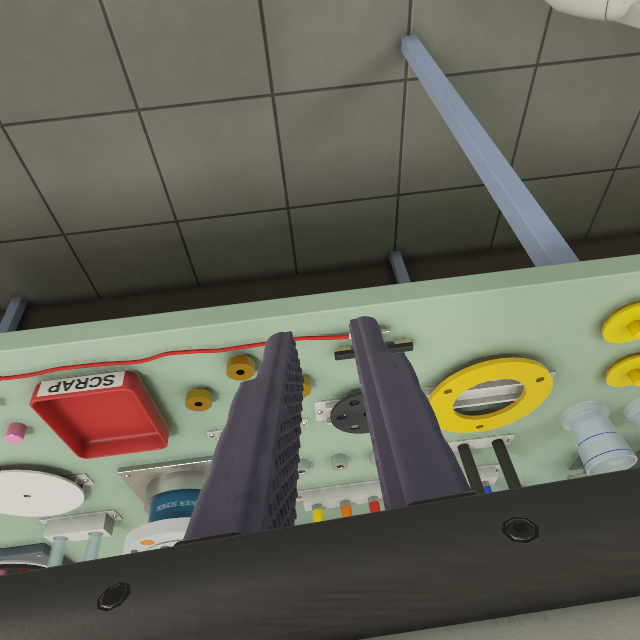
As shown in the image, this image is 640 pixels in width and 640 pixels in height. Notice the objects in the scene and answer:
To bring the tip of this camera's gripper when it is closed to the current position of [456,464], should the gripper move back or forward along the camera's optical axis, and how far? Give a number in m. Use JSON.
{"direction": "back", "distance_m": 0.108}

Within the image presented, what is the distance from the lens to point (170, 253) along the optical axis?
1364mm

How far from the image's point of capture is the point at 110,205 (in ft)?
4.043

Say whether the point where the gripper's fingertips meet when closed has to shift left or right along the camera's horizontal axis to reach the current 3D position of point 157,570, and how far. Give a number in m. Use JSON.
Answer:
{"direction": "left", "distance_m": 0.027}

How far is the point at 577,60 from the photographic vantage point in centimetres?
109.3

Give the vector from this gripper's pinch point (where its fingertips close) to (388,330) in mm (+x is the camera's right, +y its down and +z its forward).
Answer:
(62, -3, 250)

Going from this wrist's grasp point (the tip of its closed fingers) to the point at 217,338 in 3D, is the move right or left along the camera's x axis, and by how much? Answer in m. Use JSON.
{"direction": "left", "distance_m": 0.099}

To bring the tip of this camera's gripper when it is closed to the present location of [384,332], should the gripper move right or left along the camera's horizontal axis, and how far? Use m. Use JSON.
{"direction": "right", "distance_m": 0.059}

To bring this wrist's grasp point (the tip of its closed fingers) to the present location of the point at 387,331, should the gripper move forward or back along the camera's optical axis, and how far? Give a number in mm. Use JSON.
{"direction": "forward", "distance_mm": 250}

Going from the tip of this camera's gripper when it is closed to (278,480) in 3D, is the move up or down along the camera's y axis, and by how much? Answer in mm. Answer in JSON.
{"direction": "down", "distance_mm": 25}

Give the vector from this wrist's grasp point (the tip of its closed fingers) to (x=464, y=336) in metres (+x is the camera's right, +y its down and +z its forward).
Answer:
(0.144, 0.004, 0.283)

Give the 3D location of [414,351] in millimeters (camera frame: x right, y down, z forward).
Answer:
(98, 33, 500)

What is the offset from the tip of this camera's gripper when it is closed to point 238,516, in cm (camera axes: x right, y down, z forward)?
(-1.9, 2.6, -11.1)

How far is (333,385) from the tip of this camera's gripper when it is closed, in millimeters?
327

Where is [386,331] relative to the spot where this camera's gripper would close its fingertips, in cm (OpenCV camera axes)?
(6.1, -0.2, 25.0)

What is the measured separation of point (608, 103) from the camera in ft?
3.861

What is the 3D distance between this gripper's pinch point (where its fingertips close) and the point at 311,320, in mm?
240
